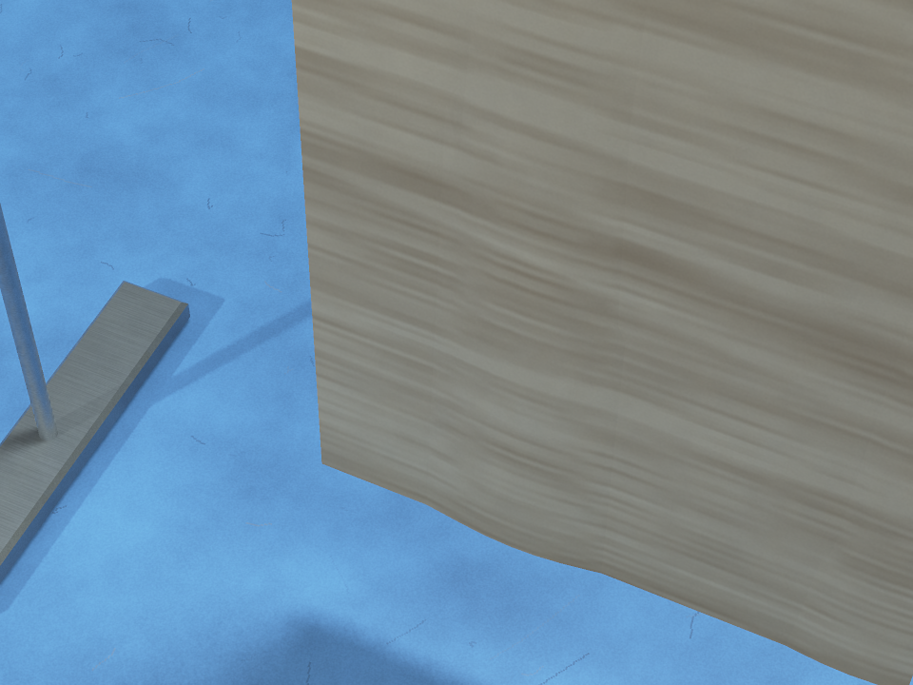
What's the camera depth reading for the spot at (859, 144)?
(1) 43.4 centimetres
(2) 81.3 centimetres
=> 1
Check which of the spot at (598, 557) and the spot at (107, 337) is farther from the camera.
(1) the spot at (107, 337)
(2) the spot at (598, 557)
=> 1
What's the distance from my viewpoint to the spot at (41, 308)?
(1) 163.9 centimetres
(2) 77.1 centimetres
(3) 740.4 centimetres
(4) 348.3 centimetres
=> 2
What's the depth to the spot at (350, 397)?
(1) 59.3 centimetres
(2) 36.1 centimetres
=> 1
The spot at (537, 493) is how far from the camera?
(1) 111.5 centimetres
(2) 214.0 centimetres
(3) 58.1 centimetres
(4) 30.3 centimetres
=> 3
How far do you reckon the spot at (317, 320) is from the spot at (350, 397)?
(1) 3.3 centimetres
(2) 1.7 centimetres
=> 1
